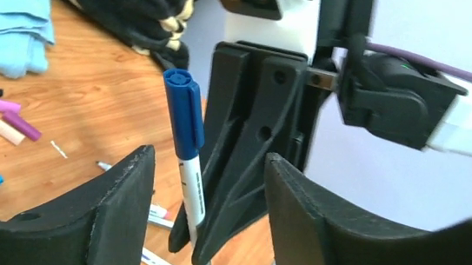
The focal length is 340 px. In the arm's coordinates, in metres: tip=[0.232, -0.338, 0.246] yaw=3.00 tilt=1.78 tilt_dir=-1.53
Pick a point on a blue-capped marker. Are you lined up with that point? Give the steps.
Blue-capped marker: pixel (182, 90)
Spot straight below the gripper: (194, 170)
Gap right in the picture ≈ -0.029 m
Gap up in the picture ≈ 0.001 m
Picture right, in the arm's axes = (cos(yaw), sin(yaw)) = (cos(3.00), sin(3.00)) = (-0.990, 0.141)
Picture up, in the arm's axes = (-sin(yaw), cos(yaw)) = (-0.141, -0.990)
Move = gap right · picture right + gap up · picture up = -0.029 · (-0.990, 0.141) + 0.001 · (-0.141, -0.990) = (0.029, -0.005) m
New position = tip + move = (0.232, -0.338) + (0.029, -0.005) = (0.261, -0.343) m
Length of the move = √(0.029² + (-0.005)²) = 0.029 m
Lined up (within 0.02 m)? 0.029 ≥ 0.02, so no
